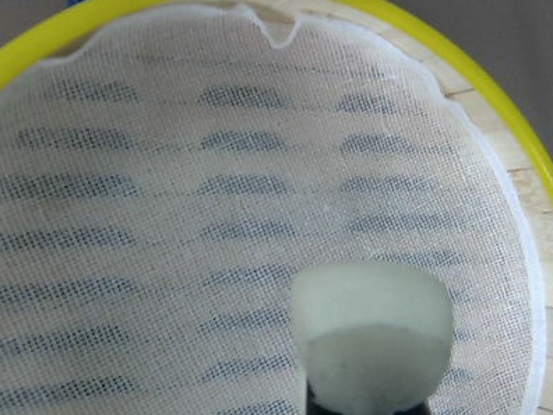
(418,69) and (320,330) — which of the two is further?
(418,69)

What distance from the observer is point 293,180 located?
22.3 centimetres

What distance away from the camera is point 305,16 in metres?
0.206

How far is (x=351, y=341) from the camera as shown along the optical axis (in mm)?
143

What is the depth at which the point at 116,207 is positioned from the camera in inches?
7.91

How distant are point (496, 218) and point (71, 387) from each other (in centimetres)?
15.3

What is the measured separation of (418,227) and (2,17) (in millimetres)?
156

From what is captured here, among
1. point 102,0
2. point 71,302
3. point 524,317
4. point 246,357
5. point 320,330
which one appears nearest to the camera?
point 320,330

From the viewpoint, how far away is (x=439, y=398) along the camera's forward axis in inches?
9.37

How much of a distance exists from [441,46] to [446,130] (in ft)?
0.123

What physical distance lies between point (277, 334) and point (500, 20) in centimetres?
17.8

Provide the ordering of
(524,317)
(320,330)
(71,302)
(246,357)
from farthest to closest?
(524,317)
(246,357)
(71,302)
(320,330)

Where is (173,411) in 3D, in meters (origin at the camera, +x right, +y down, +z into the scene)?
(-0.031, 0.062, 0.205)

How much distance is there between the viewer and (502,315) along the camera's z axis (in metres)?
0.238

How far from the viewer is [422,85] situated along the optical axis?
0.736 feet

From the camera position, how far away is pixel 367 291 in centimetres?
14.8

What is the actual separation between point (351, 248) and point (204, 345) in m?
0.061

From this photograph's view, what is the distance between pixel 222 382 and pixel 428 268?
83 mm

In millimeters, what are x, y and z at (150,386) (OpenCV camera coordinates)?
(-38, 54, 203)

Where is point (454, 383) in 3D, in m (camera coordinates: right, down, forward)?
(0.065, 0.064, 0.239)

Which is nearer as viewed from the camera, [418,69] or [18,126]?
[18,126]

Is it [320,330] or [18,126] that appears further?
[18,126]

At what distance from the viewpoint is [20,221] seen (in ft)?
0.621
